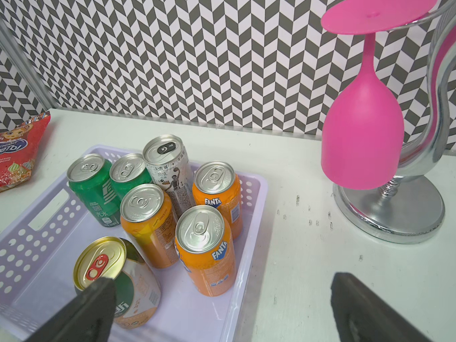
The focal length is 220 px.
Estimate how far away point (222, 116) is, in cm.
55.8
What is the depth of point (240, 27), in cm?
42.9
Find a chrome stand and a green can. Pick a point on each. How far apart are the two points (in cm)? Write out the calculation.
Chrome stand: pixel (401, 216), depth ≈ 32.6 cm
Green can: pixel (88, 172), depth ≈ 32.8 cm
Offset in the image plane ≈ 45.8 cm
Depth offset = 32.8 − 32.6 = 0.2 cm
Distance = √(offset in the image plane² + depth offset²) = √(45.8² + 0.2²) = 45.8 cm
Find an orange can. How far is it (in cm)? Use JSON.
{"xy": [204, 239], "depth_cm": 23.5}
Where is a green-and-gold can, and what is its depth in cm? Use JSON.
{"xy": [110, 258], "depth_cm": 23.5}
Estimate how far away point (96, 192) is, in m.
0.337
